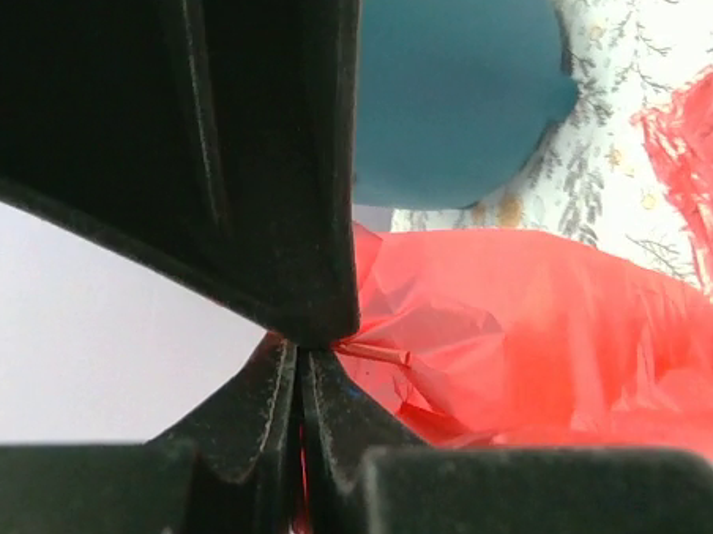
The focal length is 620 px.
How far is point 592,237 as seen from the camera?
1.409 feet

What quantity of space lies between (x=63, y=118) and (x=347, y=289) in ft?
0.197

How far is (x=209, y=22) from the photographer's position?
0.084 meters

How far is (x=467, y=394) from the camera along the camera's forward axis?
0.586ft

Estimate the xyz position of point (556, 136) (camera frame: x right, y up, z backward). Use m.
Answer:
(0.146, 0.096, -0.467)

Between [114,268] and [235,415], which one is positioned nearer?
[235,415]

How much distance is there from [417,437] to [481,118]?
1.214 ft

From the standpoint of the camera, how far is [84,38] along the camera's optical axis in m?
0.079

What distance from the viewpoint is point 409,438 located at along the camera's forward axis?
0.082 meters

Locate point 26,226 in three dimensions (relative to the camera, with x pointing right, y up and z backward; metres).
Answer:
(-0.290, 0.036, -0.518)

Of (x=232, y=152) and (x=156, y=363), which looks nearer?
(x=232, y=152)

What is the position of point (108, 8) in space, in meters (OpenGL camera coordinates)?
(-0.033, 0.034, -0.079)

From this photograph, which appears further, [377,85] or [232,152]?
[377,85]

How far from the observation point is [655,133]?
1.295ft

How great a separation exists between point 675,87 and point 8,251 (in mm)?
518

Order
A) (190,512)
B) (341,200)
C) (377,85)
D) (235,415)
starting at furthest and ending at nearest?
(377,85) → (341,200) → (235,415) → (190,512)

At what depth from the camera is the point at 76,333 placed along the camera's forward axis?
53.6 centimetres

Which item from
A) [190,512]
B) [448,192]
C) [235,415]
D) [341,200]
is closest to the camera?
[190,512]

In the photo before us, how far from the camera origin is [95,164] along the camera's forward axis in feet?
0.284

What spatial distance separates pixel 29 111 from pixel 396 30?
319 mm

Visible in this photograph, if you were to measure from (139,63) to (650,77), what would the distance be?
0.393 metres

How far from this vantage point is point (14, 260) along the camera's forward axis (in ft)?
1.687

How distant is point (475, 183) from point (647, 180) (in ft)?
0.383
